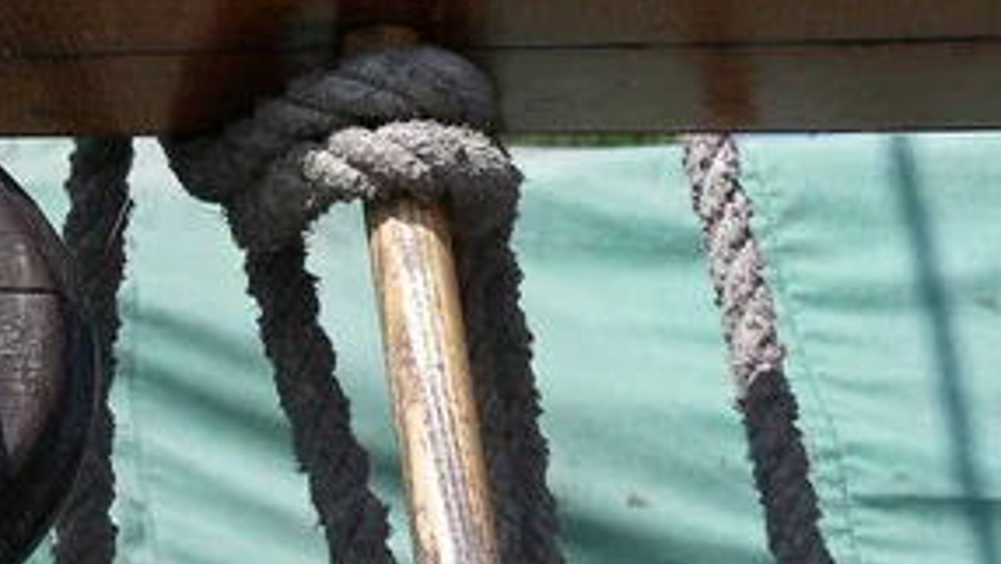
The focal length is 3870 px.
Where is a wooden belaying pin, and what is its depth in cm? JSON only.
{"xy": [397, 225], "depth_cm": 134.8}
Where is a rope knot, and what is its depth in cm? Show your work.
Pixel: (358, 148)
Opposite edges: (176, 173), (488, 124)
Span in pixels = √((488 − 176)² + (173 − 124)²) = 316 px
Real span ≈ 11.0 cm
Distance from the camera = focal length × real span / span in pixels = 3870 × 11.0 / 316 = 134.7 cm
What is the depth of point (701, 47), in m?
1.369
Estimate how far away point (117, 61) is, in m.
1.363
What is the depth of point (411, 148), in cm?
133.8
